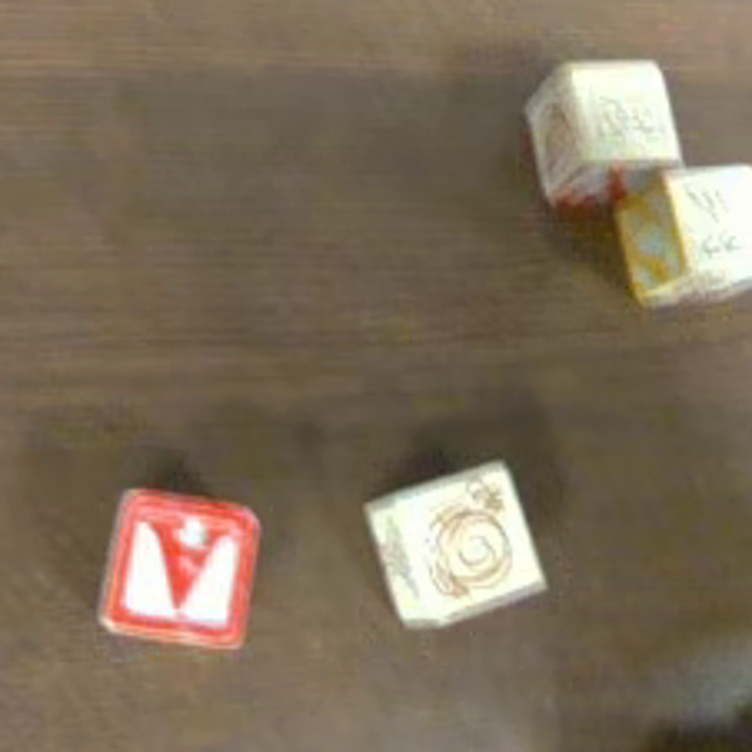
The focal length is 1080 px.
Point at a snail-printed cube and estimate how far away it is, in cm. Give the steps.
Position in the image: (450, 534)
Edges: (386, 570), (525, 524)
Apparent size = √((525 − 386)² + (570 − 524)²) = 146 px
Real size ≈ 3.6 cm
Distance from the camera = focal length × real size ÷ apparent size = 1080 × 3.6 ÷ 146 = 26.6 cm
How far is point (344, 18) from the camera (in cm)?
32.6
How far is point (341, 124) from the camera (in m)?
0.316
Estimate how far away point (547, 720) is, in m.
0.282
